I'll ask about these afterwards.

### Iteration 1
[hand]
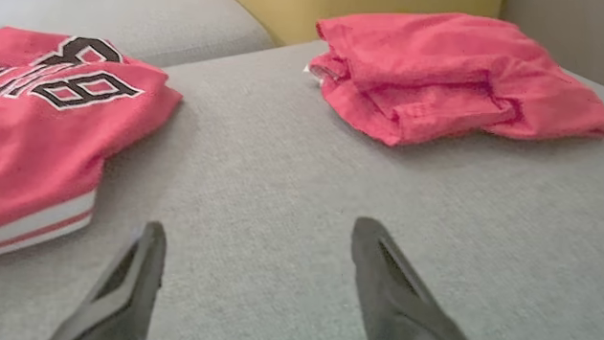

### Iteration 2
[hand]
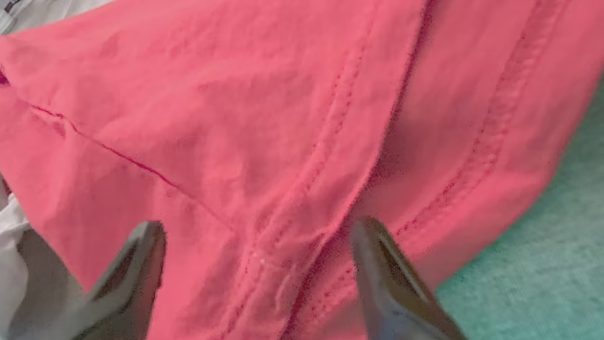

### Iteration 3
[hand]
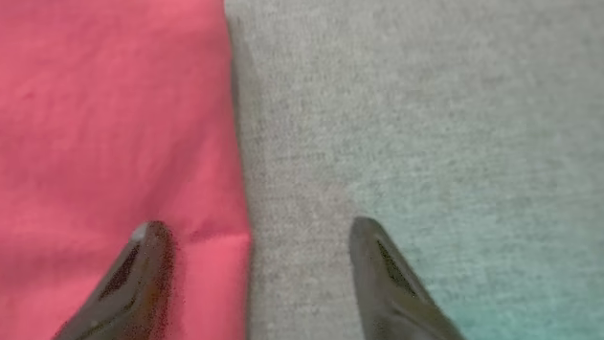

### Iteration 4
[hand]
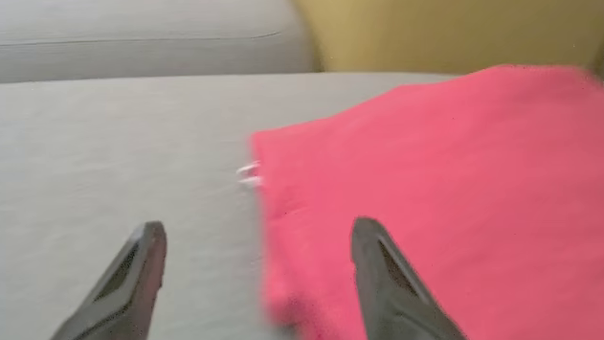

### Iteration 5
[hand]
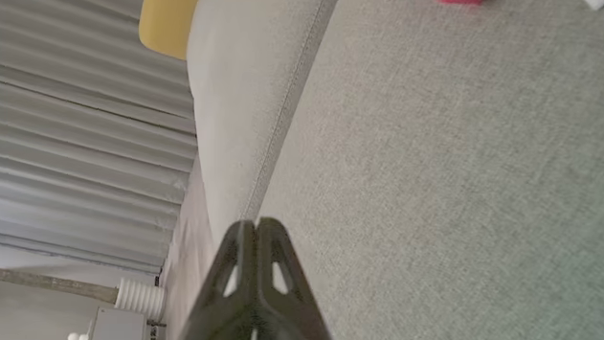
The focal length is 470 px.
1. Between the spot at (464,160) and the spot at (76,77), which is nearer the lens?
The spot at (464,160)
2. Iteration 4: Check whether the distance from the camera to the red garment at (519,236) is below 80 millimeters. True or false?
False
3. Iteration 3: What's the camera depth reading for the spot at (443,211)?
Approximately 103 millimeters
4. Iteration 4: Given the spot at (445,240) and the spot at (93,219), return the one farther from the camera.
The spot at (93,219)
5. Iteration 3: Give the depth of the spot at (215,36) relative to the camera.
Approximately 116 millimeters
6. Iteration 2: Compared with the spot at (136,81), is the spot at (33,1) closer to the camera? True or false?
False
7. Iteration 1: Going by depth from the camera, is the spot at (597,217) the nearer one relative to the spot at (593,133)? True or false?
True
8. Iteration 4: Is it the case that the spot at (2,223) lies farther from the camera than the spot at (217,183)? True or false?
False
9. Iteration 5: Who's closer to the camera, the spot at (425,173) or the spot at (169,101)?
The spot at (425,173)
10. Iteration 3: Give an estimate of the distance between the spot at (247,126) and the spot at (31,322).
Approximately 67 millimeters
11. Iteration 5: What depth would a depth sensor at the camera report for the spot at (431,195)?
Approximately 200 millimeters
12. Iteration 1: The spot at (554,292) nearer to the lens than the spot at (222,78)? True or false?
True
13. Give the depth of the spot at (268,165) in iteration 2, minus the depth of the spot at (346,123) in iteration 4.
-107 millimeters
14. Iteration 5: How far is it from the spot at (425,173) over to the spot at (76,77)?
Approximately 3783 millimeters
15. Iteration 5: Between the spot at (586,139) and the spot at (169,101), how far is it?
Approximately 3763 millimeters
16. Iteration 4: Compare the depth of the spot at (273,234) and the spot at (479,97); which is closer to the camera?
The spot at (273,234)
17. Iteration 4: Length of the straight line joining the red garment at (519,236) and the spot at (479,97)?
Approximately 70 millimeters
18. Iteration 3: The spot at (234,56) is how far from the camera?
Approximately 139 millimeters
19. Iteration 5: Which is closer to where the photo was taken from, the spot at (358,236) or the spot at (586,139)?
The spot at (586,139)
